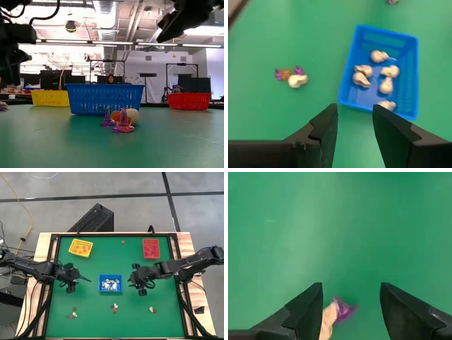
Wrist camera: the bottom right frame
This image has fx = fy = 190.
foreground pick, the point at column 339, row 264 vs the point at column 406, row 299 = the point at column 406, row 299
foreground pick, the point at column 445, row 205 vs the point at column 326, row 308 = the point at column 326, row 308
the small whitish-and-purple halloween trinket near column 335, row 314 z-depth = 15.4 centimetres
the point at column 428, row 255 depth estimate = 17.2 centimetres
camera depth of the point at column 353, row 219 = 17.2 centimetres
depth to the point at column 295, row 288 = 16.0 centimetres
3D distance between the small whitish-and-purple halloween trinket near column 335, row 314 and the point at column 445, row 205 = 14.2 centimetres
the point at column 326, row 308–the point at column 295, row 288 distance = 3.1 centimetres
